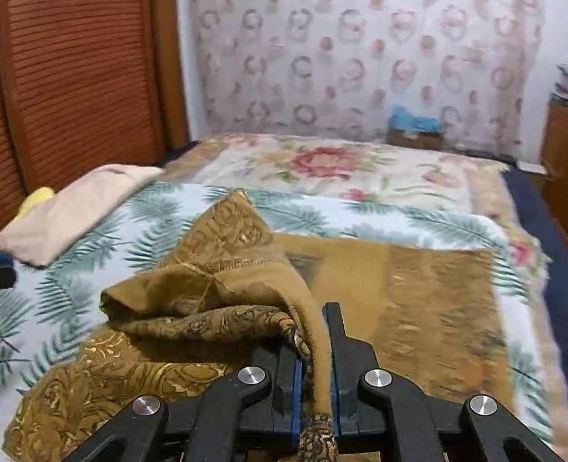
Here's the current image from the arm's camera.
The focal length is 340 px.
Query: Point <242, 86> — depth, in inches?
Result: Roughly 85.5 inches
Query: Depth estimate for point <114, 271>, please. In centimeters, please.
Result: Roughly 35.3 centimeters
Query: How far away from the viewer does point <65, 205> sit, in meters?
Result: Roughly 0.438 meters
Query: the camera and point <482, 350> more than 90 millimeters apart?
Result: Yes
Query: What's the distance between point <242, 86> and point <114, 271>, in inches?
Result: Roughly 82.3 inches
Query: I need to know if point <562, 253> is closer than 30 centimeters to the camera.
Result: No
